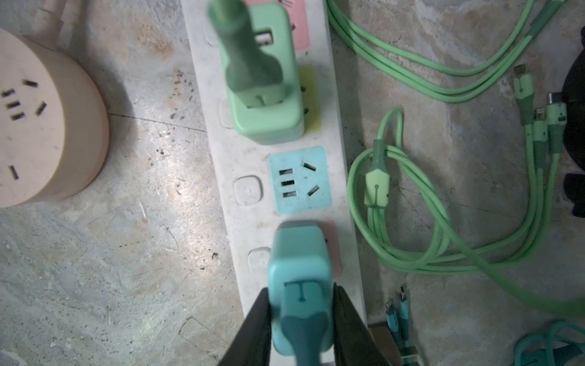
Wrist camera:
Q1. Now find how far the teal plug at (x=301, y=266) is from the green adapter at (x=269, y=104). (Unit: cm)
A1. 5.6 cm

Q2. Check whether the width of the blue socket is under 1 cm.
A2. No

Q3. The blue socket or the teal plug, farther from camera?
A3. The blue socket

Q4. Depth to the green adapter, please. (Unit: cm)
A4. 6.8 cm

